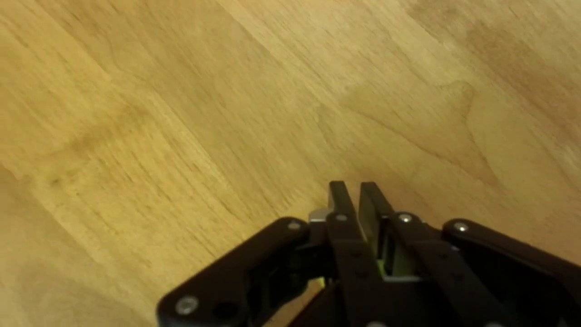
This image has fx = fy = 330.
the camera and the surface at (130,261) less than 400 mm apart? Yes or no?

yes

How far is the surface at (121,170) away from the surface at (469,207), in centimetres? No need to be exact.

Straight-line distance, the surface at (121,170) to the surface at (469,207): 20 cm.

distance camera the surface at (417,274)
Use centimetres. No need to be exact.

Looking through the camera, the surface at (417,274) is about 10 cm away.

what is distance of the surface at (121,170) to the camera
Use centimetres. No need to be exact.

The range from the camera to the surface at (121,170) is 19 cm.

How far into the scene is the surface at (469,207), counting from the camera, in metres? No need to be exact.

The camera sees the surface at (469,207) at a depth of 0.19 m.

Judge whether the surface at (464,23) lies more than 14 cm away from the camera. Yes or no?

yes

